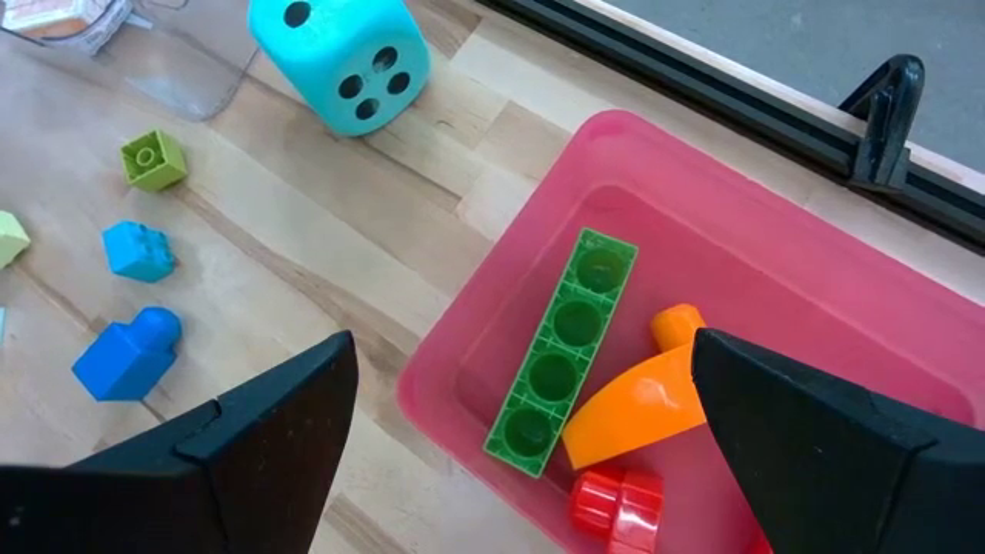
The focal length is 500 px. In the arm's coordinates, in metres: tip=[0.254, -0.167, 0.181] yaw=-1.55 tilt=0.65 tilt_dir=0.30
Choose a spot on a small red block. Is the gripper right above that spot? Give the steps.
Small red block: at (616, 500)
Spot straight below the gripper: (572, 387)
Error right in the image ~ 0.018 m
Error up in the image ~ -0.049 m
Image right, in the arm's axes = (cos(yaw), sin(yaw)) = (cos(-1.55), sin(-1.55)) = (0.021, -1.000)
Image up, in the arm's axes = (-sin(yaw), cos(yaw)) = (1.000, 0.021)
Move = error right * image right + error up * image up = 0.018 * (0.021, -1.000) + (-0.049) * (1.000, 0.021) = (-0.049, -0.019) m
Target = tip + move = (0.254, -0.167) + (-0.049, -0.019) = (0.205, -0.186) m
Length of the move = sqrt((-0.049)**2 + (-0.019)**2) = 0.053 m
Lined up (within 0.02 m)? 0.053 >= 0.02, so no
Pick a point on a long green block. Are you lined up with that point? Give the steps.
Long green block: at (562, 354)
Spot straight below the gripper: (572, 387)
Error right in the image ~ -0.005 m
Error up in the image ~ 0.017 m
Image right, in the arm's axes = (cos(yaw), sin(yaw)) = (cos(-1.55), sin(-1.55)) = (0.021, -1.000)
Image up, in the arm's axes = (-sin(yaw), cos(yaw)) = (1.000, 0.021)
Move = error right * image right + error up * image up = -0.005 * (0.021, -1.000) + 0.017 * (1.000, 0.021) = (0.017, 0.005) m
Target = tip + move = (0.254, -0.167) + (0.017, 0.005) = (0.271, -0.162) m
Length of the move = sqrt(0.017**2 + 0.005**2) = 0.018 m
Lined up (within 0.02 m)? 0.018 < 0.02, so yes
